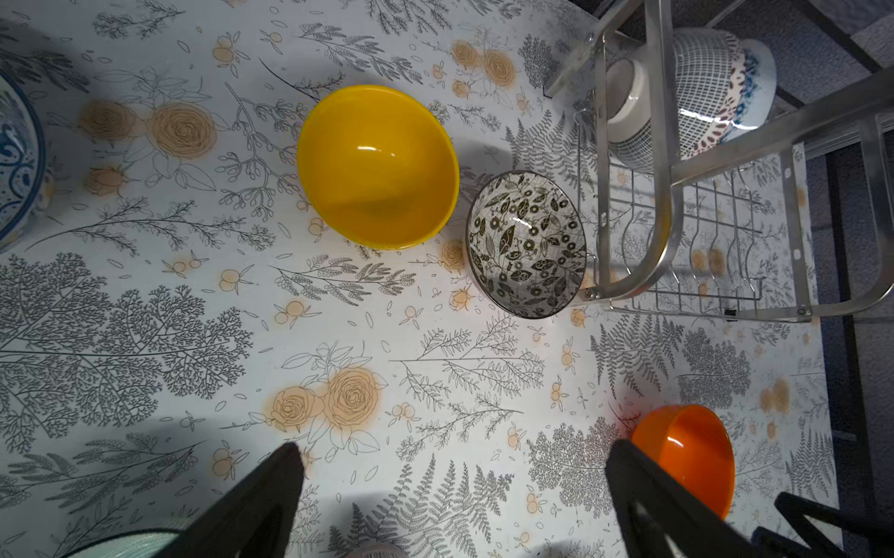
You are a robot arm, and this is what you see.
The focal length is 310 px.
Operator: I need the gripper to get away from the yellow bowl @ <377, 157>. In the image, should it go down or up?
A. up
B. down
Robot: B
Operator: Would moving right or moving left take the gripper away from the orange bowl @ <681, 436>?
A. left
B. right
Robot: A
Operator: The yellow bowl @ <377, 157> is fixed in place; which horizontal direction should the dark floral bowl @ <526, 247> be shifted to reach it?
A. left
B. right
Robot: A
